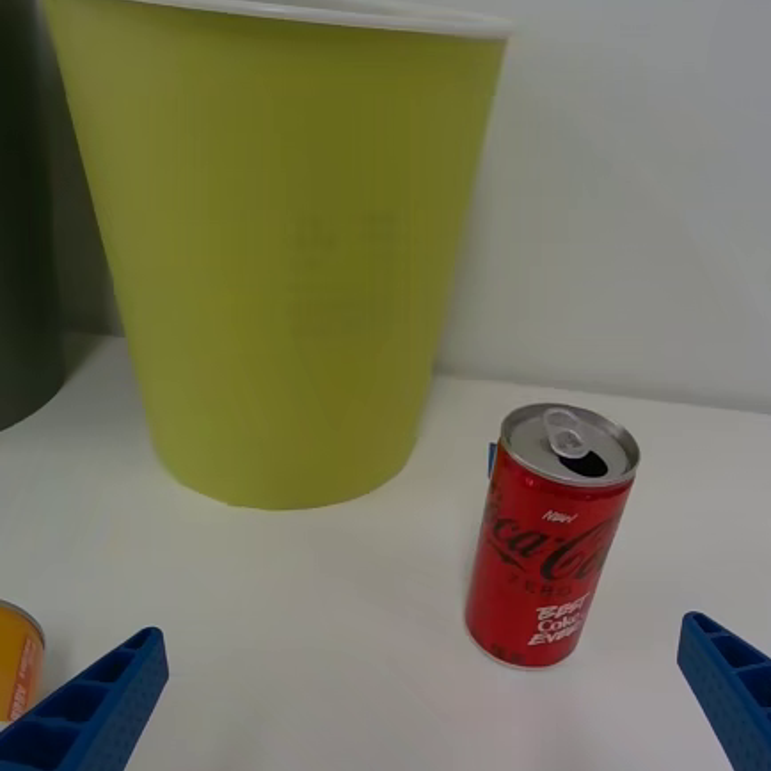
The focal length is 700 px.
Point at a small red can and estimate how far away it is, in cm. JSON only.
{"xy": [548, 540], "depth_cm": 25.5}
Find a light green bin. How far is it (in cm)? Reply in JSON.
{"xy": [286, 224], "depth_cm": 27.3}
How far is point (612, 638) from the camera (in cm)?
31.9
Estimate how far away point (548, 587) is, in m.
0.267
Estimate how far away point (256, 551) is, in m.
0.341
